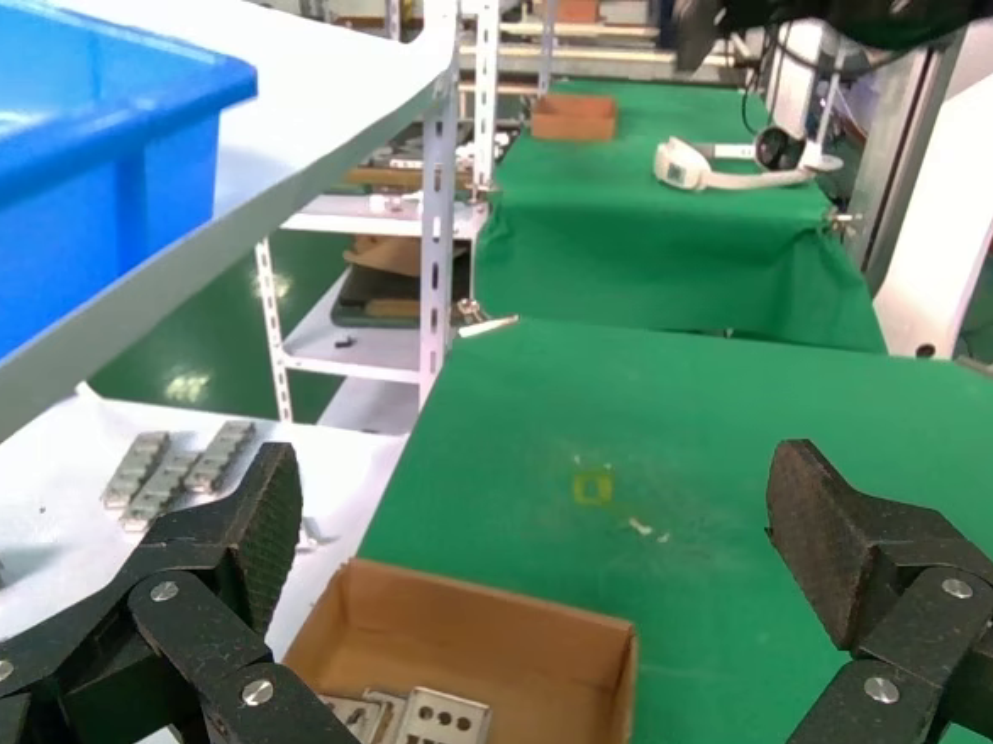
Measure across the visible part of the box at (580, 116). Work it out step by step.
True size ≈ 18.2 cm
Edge pixels: (532, 116), (615, 116)
Apparent size = 615 - 532 = 83 px
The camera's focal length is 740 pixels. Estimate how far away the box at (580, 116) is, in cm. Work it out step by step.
Distance from the camera = focal length · true size / apparent size = 740 · 18.2 / 83 = 162.3 cm
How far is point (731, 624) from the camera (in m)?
0.488
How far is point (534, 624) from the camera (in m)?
0.432
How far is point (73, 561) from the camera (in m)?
0.677
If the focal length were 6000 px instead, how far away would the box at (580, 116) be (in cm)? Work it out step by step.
Distance from the camera = focal length · true size / apparent size = 6000 · 18.2 / 83 = 1315.7 cm
